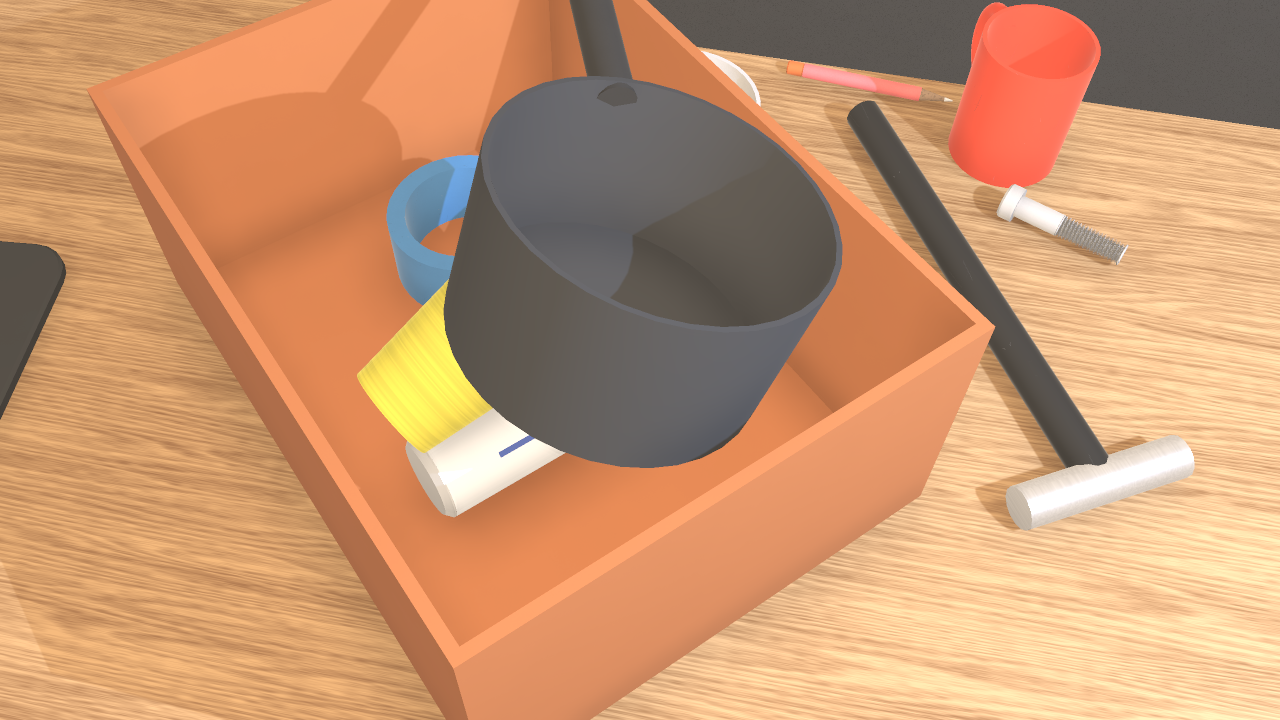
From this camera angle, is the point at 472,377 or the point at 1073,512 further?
the point at 1073,512

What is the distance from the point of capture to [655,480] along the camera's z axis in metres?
0.717

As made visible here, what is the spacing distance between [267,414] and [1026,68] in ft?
1.896

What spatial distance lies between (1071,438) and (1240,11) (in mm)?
729

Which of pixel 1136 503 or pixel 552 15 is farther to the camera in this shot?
pixel 552 15

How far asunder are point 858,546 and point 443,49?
0.412 m

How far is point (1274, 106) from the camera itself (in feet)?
4.267

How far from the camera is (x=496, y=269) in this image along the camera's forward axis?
50.5cm

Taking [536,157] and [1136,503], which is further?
[1136,503]

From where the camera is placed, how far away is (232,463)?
0.721 m

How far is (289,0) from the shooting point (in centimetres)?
96.5

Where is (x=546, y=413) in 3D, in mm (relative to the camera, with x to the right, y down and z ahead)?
(-41, 24, 530)

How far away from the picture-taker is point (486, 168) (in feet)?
1.670

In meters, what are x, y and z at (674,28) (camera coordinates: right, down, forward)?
(0.020, -0.193, 0.699)

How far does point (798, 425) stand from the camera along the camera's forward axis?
0.742 m

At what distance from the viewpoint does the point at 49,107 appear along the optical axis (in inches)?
35.04

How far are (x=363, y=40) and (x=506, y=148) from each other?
0.225 metres
